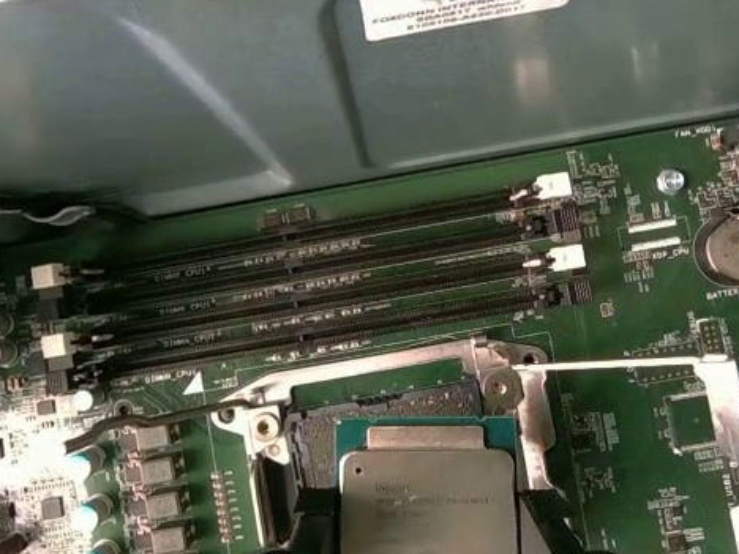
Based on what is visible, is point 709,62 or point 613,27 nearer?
point 613,27

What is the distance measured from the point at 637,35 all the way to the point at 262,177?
4.04 inches

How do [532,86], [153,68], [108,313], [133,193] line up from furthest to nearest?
[108,313], [133,193], [532,86], [153,68]

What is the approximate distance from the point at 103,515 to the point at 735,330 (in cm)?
19.9

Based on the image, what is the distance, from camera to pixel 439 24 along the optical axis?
90 millimetres

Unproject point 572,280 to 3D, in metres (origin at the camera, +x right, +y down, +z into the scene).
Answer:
(0.058, 0.001, 0.177)

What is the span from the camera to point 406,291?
0.190 m

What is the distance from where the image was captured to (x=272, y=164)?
0.526 feet

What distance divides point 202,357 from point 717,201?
0.544ft

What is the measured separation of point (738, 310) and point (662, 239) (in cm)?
3.1

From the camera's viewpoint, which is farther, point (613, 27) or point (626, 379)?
point (626, 379)

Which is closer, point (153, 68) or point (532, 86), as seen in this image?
point (153, 68)

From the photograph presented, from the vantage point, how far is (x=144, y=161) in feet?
0.471

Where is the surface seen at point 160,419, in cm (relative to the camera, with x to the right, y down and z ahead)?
(-6.3, 4.3, 19.2)

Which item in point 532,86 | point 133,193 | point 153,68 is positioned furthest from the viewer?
point 133,193

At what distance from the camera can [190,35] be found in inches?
3.19

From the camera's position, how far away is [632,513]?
18.8cm

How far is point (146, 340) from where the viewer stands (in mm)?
195

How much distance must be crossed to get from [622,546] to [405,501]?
0.085m

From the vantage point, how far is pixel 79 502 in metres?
0.197

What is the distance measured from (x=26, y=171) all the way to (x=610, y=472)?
177 mm

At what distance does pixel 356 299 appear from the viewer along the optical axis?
0.191 metres

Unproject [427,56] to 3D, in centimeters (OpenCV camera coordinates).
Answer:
(1.0, -3.7, 10.2)
